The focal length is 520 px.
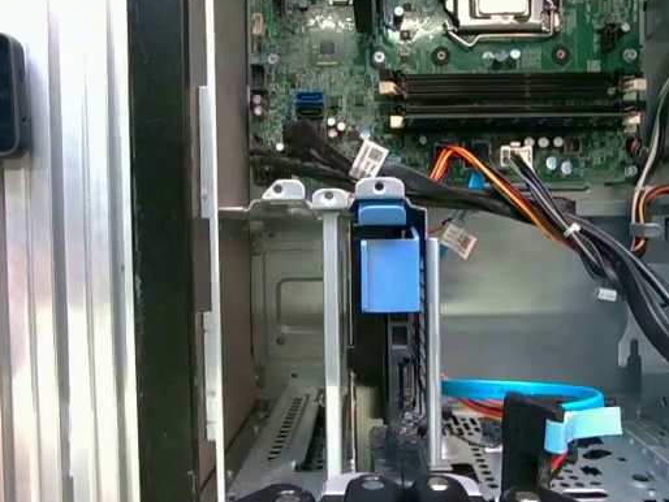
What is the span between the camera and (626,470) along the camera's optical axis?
0.248 m

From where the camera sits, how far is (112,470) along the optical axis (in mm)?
355

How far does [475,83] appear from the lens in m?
0.308

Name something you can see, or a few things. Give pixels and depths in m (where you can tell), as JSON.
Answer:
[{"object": "motherboard", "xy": [469, 57], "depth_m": 0.314}, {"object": "disk", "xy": [385, 325], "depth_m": 0.189}, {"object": "metal drive cage", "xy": [332, 332], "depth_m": 0.188}, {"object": "flat blue data cable", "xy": [501, 388]}]

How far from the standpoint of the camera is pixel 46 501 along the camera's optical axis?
14.20 inches

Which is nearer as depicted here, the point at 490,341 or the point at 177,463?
the point at 177,463

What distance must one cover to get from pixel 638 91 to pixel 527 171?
0.315 feet

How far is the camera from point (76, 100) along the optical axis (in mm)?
348

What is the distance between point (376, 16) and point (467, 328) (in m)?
0.202

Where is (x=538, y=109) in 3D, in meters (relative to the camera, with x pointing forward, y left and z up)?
(0.306, -0.125, 0.086)

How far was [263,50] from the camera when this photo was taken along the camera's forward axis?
1.052 ft

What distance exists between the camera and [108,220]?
349 mm

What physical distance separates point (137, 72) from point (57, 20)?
235 mm

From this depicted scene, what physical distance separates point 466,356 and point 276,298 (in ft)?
0.432

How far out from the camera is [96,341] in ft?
1.158

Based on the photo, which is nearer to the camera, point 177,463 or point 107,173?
point 177,463

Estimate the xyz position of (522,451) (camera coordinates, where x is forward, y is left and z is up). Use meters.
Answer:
(0.152, -0.057, -0.061)

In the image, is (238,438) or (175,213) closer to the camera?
(175,213)
